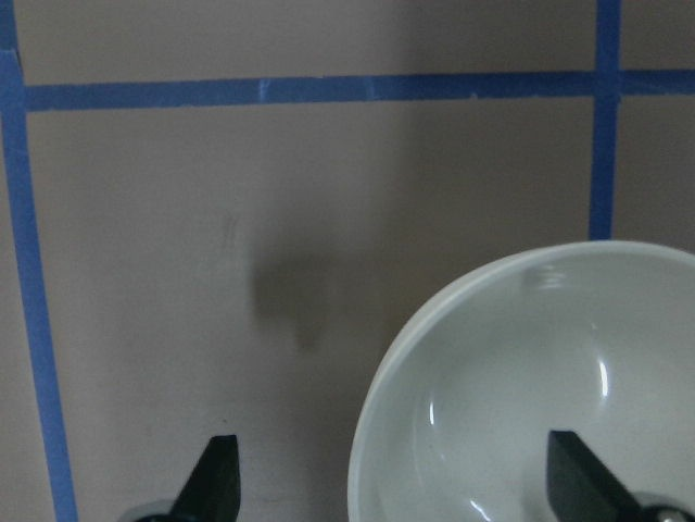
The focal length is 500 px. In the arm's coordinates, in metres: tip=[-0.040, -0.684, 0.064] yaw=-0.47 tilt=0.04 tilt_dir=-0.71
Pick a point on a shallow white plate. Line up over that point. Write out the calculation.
Shallow white plate: pixel (568, 336)
Spot straight below the gripper: (374, 381)
Offset right in the picture ≈ 0.083 m
Offset up in the picture ≈ 0.018 m
Picture right, in the arm's axes = (cos(yaw), sin(yaw)) = (cos(-0.47), sin(-0.47)) = (0.892, -0.453)
Picture up, in the arm's axes = (-sin(yaw), cos(yaw)) = (0.453, 0.892)
Move = offset right × picture right + offset up × picture up = 0.083 × (0.892, -0.453) + 0.018 × (0.453, 0.892) = (0.082, -0.022) m
Goal = tip + move = (-0.040, -0.684) + (0.082, -0.022) = (0.042, -0.706) m
Distance to move = √(0.082² + (-0.022)²) = 0.085 m
Lined up before moving (within 0.02 m)? 0.085 ≥ 0.02, so no
